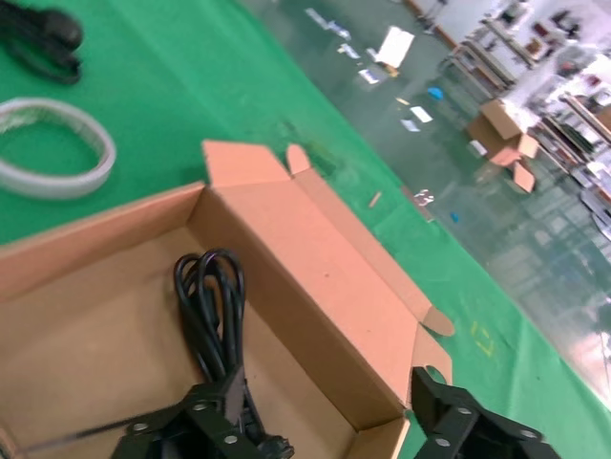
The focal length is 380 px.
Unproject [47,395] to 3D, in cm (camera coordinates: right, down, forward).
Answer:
(-14.5, 9.1, 20.6)

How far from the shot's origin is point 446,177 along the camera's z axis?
3.21m

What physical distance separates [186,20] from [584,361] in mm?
3291

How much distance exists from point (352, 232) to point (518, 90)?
575.1 cm

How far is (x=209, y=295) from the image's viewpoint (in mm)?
277

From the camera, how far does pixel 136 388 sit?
233 millimetres

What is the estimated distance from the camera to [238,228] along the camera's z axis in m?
0.30

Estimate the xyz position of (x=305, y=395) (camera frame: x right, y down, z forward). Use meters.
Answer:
(-0.001, 0.130, 0.297)

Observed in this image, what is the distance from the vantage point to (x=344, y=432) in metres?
0.30

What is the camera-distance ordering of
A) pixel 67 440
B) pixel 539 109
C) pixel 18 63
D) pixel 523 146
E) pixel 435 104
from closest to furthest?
pixel 67 440 < pixel 18 63 < pixel 523 146 < pixel 435 104 < pixel 539 109

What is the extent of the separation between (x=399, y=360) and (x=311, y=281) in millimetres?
107

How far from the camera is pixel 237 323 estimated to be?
273 millimetres

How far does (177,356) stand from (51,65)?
0.982ft

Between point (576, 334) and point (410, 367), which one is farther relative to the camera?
point (576, 334)

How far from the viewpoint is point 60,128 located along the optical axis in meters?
0.32

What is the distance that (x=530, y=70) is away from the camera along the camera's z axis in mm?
5278

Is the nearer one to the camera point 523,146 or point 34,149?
point 34,149

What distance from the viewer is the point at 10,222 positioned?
0.815ft

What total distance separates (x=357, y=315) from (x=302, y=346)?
5.8 centimetres

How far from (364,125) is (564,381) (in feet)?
8.19

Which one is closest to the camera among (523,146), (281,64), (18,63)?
(18,63)

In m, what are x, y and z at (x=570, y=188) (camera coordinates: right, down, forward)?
(4.018, -0.656, 5.658)

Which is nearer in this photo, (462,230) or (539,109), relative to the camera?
(462,230)
